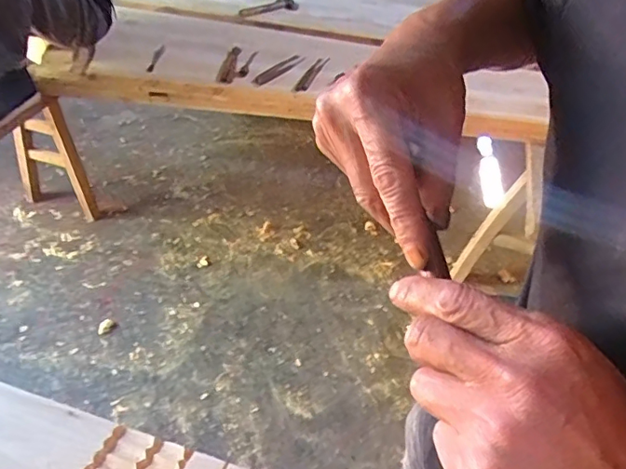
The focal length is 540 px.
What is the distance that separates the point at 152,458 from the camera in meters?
0.287

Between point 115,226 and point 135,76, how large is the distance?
61.2cm

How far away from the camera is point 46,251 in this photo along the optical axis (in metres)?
1.954

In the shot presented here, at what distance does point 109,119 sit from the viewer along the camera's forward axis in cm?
273.9

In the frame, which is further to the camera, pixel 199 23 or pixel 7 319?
pixel 199 23

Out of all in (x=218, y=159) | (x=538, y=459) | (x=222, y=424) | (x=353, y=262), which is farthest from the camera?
(x=218, y=159)

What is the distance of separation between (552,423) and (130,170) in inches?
93.21

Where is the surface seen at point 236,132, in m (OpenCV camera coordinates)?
(-0.387, -0.513, 2.727)

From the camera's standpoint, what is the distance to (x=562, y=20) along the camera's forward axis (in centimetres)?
35.5

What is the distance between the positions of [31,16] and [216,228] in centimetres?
92.5

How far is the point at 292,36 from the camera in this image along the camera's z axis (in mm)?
2104

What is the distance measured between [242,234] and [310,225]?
27.5 centimetres

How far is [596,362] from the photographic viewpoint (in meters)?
0.227

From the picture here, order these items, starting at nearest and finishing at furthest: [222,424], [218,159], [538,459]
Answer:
[538,459], [222,424], [218,159]

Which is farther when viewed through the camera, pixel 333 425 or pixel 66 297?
pixel 66 297

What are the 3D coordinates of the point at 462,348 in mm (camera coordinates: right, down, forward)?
(67, 51, 242)

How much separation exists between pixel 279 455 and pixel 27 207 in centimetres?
145.7

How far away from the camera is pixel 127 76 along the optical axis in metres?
1.746

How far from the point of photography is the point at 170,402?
59.78 inches

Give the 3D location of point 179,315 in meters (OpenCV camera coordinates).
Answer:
(-0.434, 0.265, 1.763)

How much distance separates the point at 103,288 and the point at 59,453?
5.381ft

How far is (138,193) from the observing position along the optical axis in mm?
2257

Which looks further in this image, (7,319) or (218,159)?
(218,159)
